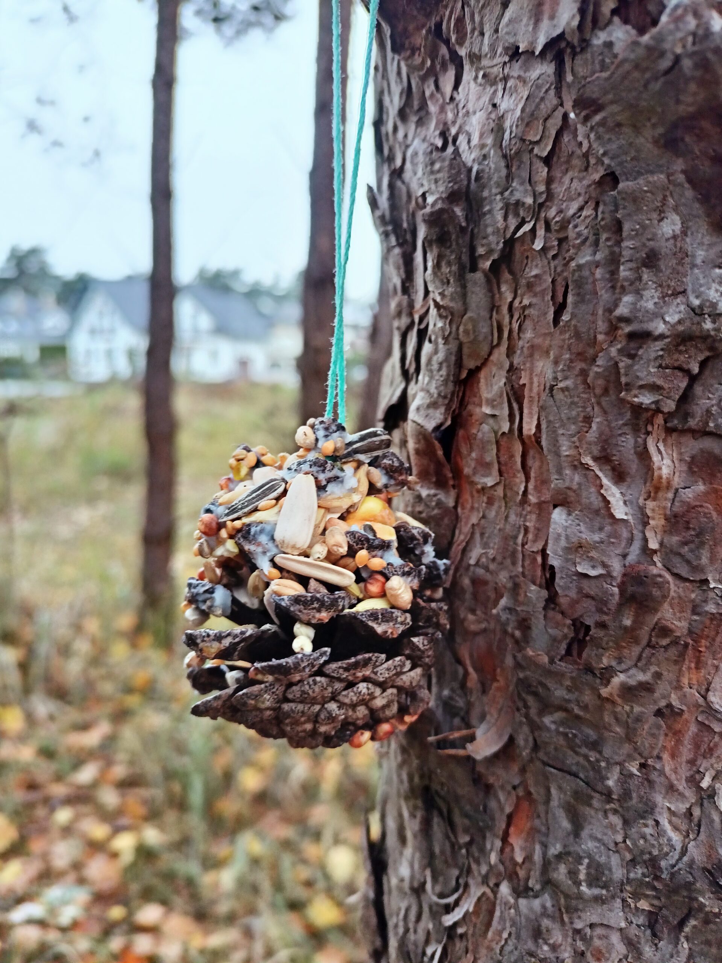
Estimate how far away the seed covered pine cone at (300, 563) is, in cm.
14.5
